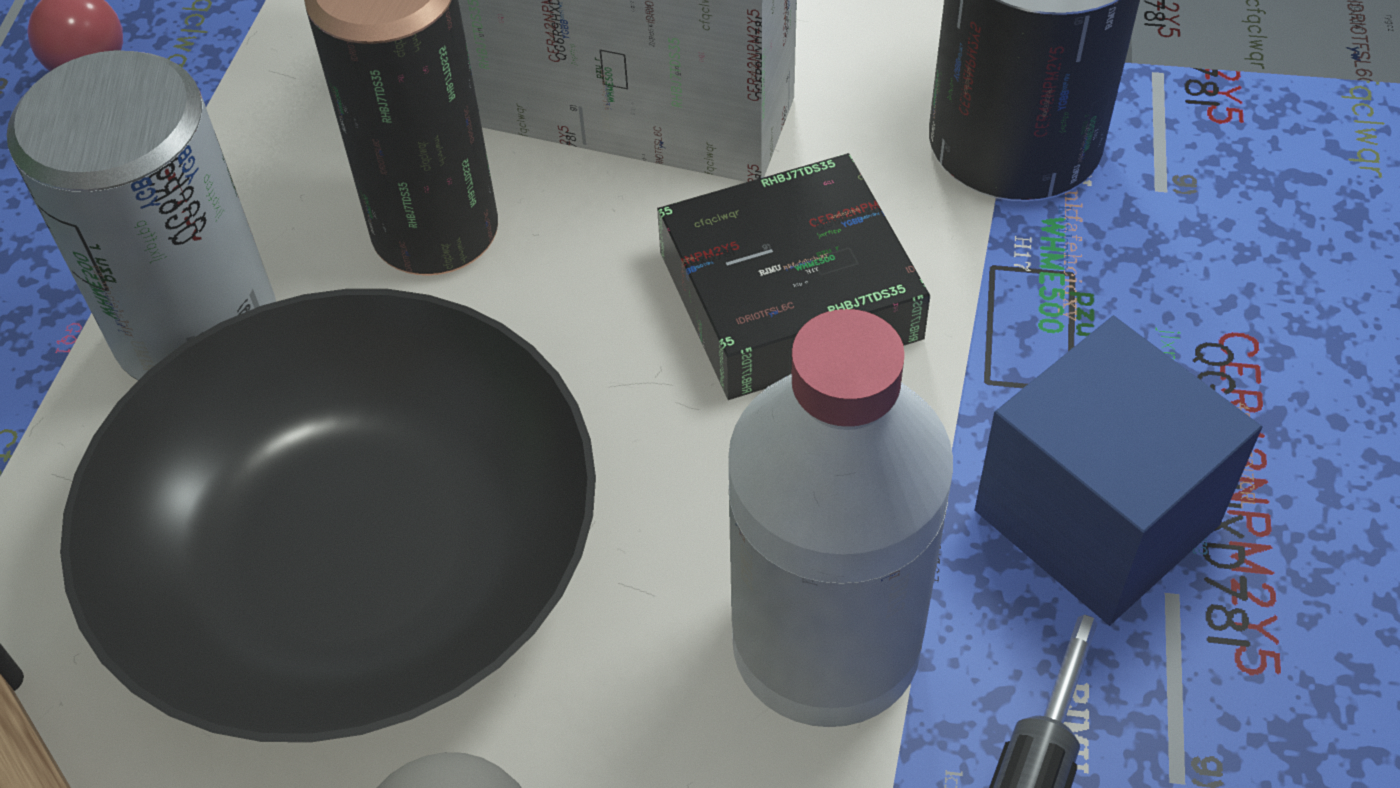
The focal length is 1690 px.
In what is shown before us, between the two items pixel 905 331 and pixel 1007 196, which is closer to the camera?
pixel 905 331

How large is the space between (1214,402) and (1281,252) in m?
0.149

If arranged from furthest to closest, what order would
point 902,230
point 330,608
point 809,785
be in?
point 902,230 > point 330,608 > point 809,785

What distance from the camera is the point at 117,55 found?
59.0cm

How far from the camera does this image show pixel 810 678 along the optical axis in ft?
1.770

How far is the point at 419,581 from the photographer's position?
60.0 cm

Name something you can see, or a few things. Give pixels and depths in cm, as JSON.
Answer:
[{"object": "bottle", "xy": [835, 525], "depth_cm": 47.0}, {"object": "can", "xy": [138, 201], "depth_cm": 56.9}]

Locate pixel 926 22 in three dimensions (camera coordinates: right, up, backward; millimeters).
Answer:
(103, 169, -767)

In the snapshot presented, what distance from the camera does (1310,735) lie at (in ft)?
1.846

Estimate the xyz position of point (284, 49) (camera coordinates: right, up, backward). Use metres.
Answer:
(-0.189, 0.157, -0.767)

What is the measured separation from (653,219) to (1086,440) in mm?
224

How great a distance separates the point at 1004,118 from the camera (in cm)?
66.1

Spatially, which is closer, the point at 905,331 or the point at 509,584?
the point at 509,584

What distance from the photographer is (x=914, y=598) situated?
20.26 inches

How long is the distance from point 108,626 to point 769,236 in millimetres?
280

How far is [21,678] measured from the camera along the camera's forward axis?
58.4 cm

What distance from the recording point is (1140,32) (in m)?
1.734

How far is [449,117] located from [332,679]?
207 millimetres
